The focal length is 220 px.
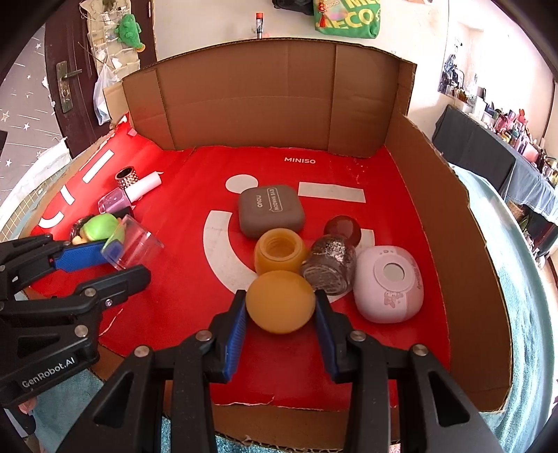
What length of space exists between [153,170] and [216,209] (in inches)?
5.34

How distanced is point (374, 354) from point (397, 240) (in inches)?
4.30

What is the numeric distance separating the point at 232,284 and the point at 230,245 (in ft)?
0.10

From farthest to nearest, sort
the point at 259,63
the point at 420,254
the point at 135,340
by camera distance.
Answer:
the point at 259,63 > the point at 420,254 > the point at 135,340

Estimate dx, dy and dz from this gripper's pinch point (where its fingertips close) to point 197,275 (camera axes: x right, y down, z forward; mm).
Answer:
(-58, -14, 10)

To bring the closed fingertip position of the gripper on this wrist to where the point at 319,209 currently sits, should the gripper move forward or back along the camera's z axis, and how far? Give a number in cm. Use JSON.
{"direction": "forward", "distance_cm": 5.4}

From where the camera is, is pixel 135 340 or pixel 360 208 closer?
pixel 135 340

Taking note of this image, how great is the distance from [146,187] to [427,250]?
259mm

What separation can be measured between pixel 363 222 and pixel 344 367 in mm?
134

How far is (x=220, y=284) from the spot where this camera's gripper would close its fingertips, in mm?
41

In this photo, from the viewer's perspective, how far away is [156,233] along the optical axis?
0.16 metres

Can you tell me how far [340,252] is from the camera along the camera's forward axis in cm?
12.0

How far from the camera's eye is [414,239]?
13.4cm

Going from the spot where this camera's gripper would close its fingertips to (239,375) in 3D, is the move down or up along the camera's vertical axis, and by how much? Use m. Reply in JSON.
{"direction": "down", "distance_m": 0.036}

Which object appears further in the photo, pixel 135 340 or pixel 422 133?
pixel 422 133

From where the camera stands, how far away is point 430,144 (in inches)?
4.57

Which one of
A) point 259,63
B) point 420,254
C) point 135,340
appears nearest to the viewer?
point 135,340

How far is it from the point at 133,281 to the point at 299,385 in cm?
11.4

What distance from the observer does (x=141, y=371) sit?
0.174ft

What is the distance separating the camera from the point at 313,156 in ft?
0.77

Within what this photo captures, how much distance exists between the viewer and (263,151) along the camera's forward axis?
0.24 meters

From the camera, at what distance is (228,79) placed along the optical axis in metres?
0.18

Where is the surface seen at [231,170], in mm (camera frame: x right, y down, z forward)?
(-52, -77, 218)

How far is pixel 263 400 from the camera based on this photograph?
0.09m

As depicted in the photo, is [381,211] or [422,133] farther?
[381,211]

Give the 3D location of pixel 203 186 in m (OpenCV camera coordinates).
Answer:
(-0.077, -0.056, 0.200)

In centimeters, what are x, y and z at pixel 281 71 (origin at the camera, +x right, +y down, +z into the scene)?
(0.2, -17.8, 17.0)
